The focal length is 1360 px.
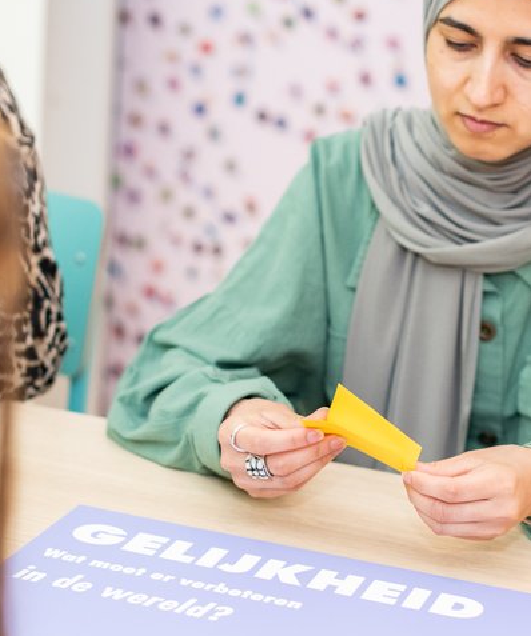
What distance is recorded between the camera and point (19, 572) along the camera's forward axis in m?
1.35

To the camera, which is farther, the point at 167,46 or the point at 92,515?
the point at 167,46

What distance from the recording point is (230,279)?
1918 millimetres

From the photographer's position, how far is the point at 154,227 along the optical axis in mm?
3632

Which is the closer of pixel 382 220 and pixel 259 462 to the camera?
pixel 259 462

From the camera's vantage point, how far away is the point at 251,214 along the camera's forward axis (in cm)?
352

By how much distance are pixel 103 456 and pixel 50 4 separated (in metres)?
1.88

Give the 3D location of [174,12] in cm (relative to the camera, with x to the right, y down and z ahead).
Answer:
(-23, -77, 348)

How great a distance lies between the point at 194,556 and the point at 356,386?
24.5 inches

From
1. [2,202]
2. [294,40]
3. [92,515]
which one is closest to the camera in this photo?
[2,202]

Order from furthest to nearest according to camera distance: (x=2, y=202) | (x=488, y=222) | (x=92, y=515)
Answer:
1. (x=488, y=222)
2. (x=92, y=515)
3. (x=2, y=202)

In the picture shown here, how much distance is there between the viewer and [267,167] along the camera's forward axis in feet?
11.4

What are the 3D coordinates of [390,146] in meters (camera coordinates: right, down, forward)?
(0.18, -0.25, 2.00)

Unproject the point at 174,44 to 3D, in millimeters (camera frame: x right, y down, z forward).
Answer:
(-232, -696, 3498)

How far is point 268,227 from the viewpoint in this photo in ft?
6.45

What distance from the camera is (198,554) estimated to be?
1418 millimetres

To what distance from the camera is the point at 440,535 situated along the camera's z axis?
58.4 inches

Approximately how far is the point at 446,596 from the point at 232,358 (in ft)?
1.82

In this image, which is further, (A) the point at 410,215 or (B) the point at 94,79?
(B) the point at 94,79

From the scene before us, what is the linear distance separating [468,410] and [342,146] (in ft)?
1.40

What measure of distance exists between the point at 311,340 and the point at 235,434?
0.39 m

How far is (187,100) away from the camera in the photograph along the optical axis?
3.51 metres

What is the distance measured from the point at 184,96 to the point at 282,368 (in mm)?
1720
